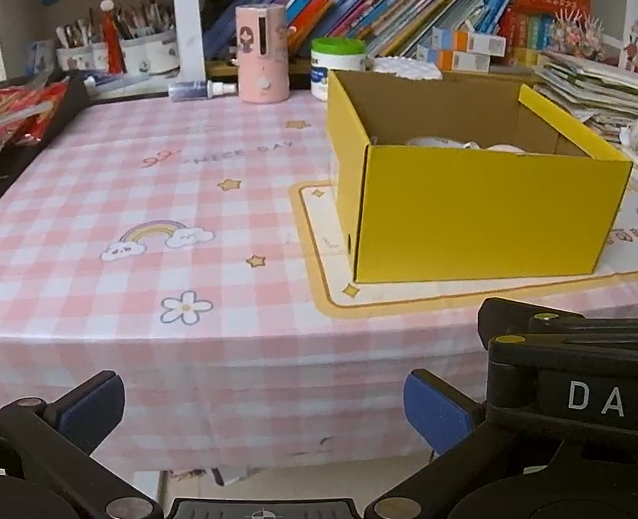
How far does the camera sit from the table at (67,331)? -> From the lens, the table at (67,331) is about 30.4 centimeters away.
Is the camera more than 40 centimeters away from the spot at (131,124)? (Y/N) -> Y
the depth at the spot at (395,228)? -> The camera sees the spot at (395,228) at a depth of 33.4 centimeters.
